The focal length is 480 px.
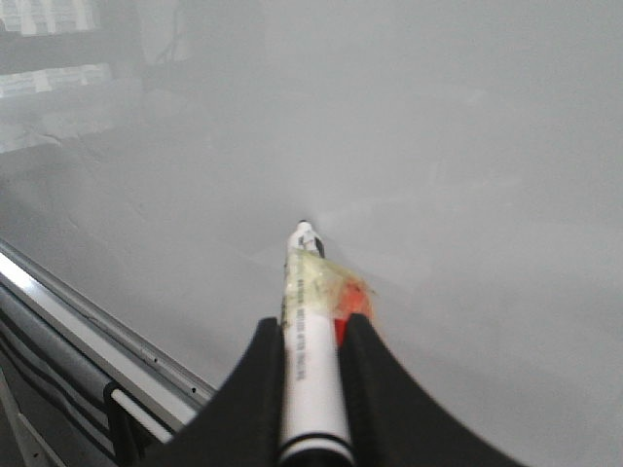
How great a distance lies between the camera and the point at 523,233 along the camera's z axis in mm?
154

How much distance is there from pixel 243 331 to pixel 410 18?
0.622 ft

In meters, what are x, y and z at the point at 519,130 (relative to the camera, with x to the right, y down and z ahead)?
(0.062, -0.028, 0.146)

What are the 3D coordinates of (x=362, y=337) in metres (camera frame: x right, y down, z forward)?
(0.010, 0.024, 0.100)

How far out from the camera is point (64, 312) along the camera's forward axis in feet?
1.627

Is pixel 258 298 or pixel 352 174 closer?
pixel 352 174

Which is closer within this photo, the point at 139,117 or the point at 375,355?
the point at 375,355

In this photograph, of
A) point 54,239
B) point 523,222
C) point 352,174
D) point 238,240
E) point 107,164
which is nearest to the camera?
point 523,222

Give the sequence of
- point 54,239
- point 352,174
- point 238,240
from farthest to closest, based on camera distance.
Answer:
point 54,239
point 238,240
point 352,174

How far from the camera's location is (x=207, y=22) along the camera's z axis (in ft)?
0.722

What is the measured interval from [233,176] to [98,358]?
30.1 cm

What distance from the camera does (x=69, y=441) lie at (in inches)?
24.99

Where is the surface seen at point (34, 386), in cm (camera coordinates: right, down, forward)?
(-37.6, 21.9, 64.4)

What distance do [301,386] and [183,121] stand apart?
0.191 m

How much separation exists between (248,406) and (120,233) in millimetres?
293

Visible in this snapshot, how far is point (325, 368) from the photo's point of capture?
3.89 inches

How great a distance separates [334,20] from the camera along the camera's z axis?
0.576 ft

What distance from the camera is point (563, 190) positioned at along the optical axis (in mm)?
143

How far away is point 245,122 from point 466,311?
0.125m

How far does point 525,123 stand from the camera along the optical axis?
0.474 ft

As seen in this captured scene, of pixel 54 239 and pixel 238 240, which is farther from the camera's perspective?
pixel 54 239

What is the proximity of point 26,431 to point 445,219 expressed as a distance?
986 millimetres

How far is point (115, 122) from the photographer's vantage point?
0.973 ft
